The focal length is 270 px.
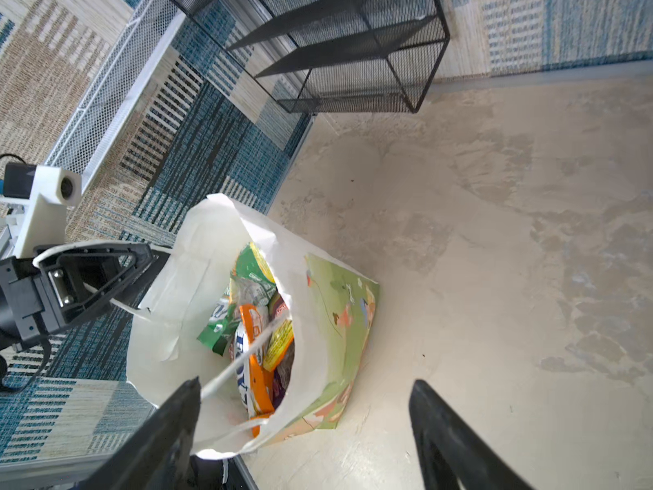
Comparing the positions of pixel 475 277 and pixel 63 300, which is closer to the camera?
pixel 63 300

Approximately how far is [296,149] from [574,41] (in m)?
0.553

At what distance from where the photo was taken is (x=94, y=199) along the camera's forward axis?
50.0cm

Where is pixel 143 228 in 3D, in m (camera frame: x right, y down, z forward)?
(-0.405, -0.033, 0.574)

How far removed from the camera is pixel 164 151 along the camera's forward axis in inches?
22.14

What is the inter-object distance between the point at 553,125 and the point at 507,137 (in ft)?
0.161

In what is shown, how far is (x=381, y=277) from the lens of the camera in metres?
0.446

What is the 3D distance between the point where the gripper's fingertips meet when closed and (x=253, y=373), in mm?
233

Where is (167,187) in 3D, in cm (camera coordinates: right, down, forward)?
(-35.6, -12.0, 58.5)

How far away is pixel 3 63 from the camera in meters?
0.377

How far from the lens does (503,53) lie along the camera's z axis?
0.444m

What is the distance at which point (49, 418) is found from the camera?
545 mm

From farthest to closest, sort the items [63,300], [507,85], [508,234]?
1. [507,85]
2. [508,234]
3. [63,300]

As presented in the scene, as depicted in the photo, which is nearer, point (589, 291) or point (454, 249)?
point (589, 291)

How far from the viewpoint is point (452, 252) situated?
0.399 m

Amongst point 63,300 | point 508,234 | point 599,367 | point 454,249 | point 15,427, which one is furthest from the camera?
point 15,427

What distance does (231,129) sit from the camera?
2.135 ft

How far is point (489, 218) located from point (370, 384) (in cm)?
26.8

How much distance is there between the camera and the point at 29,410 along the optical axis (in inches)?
20.35

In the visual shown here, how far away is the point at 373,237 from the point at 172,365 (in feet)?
1.127

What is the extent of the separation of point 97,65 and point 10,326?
45.8cm

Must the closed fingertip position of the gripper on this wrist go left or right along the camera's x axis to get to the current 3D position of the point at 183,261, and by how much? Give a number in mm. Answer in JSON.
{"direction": "left", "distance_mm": 158}

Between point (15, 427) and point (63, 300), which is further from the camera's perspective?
point (15, 427)

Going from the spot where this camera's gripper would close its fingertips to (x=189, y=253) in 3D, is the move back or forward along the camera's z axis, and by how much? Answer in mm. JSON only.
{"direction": "forward", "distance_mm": 215}

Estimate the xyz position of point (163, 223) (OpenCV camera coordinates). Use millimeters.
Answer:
(-373, -46, 600)

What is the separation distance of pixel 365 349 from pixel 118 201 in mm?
546

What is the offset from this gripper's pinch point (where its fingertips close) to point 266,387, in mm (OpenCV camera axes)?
(-58, 98, 208)
